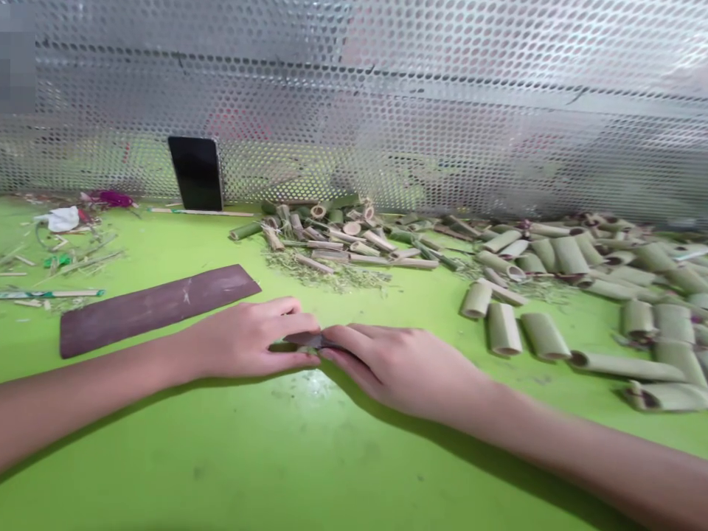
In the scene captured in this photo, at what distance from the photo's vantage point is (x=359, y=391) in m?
0.225

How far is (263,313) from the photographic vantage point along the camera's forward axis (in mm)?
204

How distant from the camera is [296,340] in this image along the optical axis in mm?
234

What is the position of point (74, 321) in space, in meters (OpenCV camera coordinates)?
(-0.297, 0.084, 0.179)

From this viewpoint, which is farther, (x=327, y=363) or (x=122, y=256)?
(x=122, y=256)

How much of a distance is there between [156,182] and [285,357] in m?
0.768

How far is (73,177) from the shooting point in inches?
18.44

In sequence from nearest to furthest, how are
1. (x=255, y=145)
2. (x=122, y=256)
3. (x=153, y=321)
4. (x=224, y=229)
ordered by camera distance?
(x=153, y=321)
(x=122, y=256)
(x=224, y=229)
(x=255, y=145)

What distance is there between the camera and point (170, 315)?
0.224 m

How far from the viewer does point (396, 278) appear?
1.294ft

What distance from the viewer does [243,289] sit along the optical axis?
0.285 meters

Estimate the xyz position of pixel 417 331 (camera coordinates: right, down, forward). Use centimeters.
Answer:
(5.4, 8.0, 24.7)

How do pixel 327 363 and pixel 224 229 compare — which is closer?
pixel 327 363

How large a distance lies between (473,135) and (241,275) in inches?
20.99

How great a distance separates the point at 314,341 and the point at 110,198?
0.494 metres

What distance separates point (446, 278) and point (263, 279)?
0.930 ft

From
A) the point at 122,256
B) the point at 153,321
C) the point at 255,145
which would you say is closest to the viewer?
the point at 153,321

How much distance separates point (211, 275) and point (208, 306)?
6.6 cm

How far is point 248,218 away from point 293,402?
38.9cm

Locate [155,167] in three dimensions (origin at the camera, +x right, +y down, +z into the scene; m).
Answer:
(-0.545, -0.374, 0.525)

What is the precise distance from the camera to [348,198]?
0.465m

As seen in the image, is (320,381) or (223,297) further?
(223,297)

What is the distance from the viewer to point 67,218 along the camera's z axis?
0.247 metres
